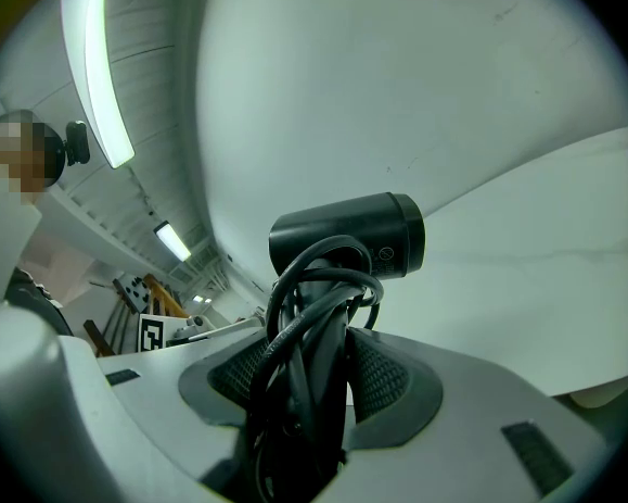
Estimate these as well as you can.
How far is point <426, 285> from where the picture was taken (cm)?
Answer: About 32.5 centimeters
What is the depth value of point <328, 388> (cm)?
Answer: About 7.8 centimeters
am i right that point <327, 124> is further from camera than point <187, 190>
True or false?
Answer: False
So how far away from us is point <434, 249> in this picture (cm)?
Answer: About 38.2 centimeters
what depth is point <248, 126> at
Give it in cm.
Answer: About 69.3 centimeters
How far into the scene is point <178, 311>, counting from the camera (cm)?
Answer: About 196.3 centimeters
